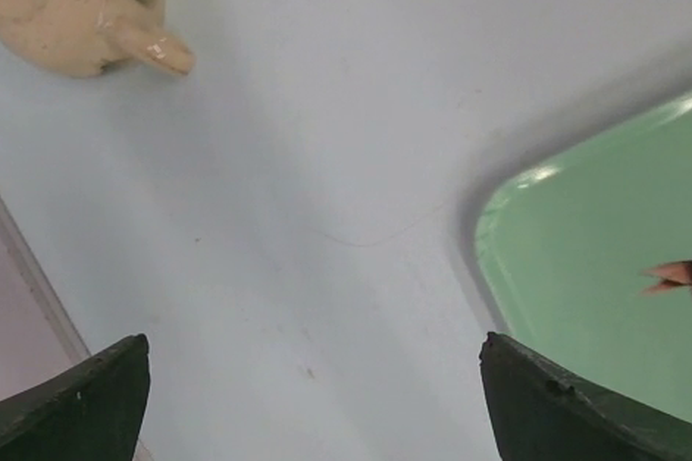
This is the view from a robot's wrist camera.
| sideways offset of the tray located at <611, 273> from fingertips | Right 18 cm |
| fingertip approach distance the tray located at <611, 273> | 14 cm |
